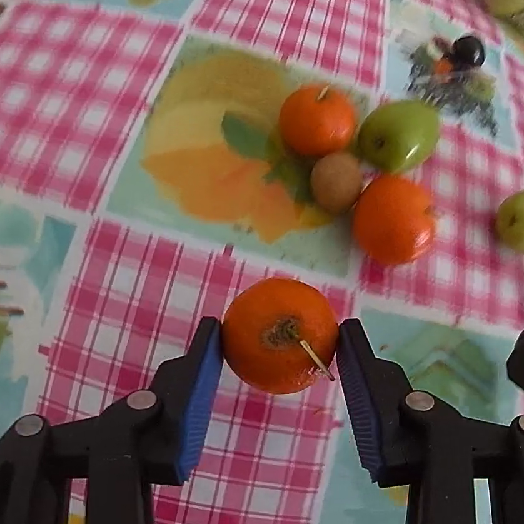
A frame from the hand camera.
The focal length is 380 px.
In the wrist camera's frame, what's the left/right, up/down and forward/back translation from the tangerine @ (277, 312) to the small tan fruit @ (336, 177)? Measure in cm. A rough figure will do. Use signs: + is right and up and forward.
[+3, +5, +6]
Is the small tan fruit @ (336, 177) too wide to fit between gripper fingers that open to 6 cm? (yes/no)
no
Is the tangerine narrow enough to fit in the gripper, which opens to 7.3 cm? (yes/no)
yes
